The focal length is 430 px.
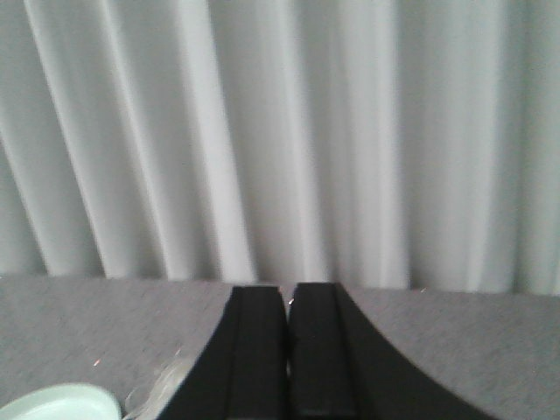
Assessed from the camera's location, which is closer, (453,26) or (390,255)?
(453,26)

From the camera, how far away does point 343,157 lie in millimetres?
694

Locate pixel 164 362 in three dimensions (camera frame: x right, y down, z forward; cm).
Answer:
(-16.1, 23.3, 62.0)

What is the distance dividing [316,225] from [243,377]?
654mm

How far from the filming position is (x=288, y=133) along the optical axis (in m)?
0.683

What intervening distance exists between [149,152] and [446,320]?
542 millimetres

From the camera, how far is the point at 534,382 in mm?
528

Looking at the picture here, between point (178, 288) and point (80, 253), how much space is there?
0.779ft

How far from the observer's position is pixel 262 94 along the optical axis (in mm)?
674

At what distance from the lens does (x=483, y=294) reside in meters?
0.699

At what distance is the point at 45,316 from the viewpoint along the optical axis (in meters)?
0.751

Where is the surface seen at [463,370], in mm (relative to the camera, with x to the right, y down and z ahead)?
(238, 219, 557)

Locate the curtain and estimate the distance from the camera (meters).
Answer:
[281,131], 0.689 meters

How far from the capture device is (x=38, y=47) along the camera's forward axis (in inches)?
28.28

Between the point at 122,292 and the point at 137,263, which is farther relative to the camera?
the point at 137,263

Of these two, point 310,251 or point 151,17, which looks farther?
point 310,251

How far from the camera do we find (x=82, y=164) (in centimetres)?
76.2

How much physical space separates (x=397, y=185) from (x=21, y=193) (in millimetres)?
681
